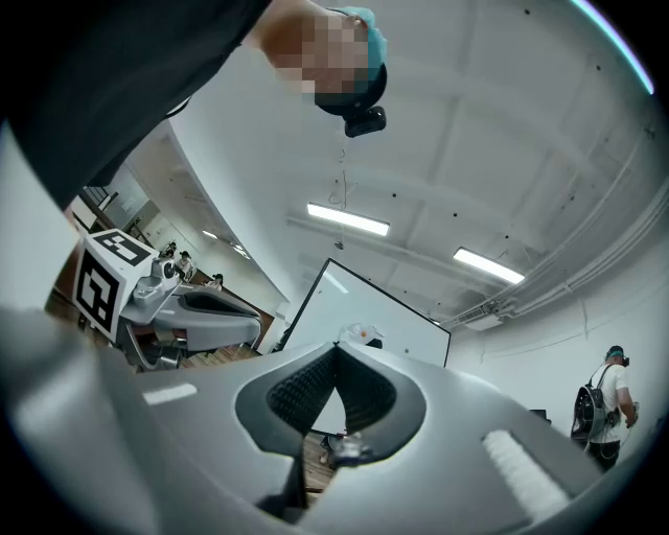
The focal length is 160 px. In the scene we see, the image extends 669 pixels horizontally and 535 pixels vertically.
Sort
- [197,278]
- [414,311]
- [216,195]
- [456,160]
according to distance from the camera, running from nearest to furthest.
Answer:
1. [414,311]
2. [456,160]
3. [216,195]
4. [197,278]

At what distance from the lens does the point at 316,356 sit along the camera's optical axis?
0.081 metres

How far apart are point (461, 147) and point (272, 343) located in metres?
6.456

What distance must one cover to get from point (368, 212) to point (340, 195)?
62.2 cm

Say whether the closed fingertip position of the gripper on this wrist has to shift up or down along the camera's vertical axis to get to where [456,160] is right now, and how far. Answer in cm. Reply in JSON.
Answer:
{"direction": "up", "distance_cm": 144.6}

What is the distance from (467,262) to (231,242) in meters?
6.717

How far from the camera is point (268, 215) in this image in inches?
130.16

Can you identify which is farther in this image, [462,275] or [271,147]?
[462,275]

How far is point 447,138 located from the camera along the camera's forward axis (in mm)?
1416

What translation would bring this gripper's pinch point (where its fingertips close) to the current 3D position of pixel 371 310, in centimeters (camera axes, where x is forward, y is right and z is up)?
(80.7, 21.5, -22.7)

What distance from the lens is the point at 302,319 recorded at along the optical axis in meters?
0.759

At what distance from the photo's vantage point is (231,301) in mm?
159

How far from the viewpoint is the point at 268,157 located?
248.5 centimetres

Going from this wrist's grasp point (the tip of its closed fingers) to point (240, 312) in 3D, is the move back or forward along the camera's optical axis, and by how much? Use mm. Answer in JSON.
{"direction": "forward", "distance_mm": 44}

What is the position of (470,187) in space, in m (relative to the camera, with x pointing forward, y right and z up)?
(1.728, 1.930, 1.110)

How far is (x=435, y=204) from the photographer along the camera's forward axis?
7.212 ft

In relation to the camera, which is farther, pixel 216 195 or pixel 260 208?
pixel 260 208

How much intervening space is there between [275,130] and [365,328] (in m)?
3.177

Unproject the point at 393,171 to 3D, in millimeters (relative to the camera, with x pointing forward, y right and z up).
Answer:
(2098, 850, 1395)

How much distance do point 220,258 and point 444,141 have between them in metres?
6.949

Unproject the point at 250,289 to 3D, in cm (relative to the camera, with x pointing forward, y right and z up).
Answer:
(508.7, -305.0, -90.3)

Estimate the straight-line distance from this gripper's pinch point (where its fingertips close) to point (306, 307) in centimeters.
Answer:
71.8

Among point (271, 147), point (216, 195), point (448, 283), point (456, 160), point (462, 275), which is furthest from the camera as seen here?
point (448, 283)

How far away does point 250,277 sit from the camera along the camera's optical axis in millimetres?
5235

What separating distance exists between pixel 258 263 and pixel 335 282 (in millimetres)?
3403

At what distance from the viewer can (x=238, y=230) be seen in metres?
2.733

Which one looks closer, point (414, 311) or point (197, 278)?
point (414, 311)
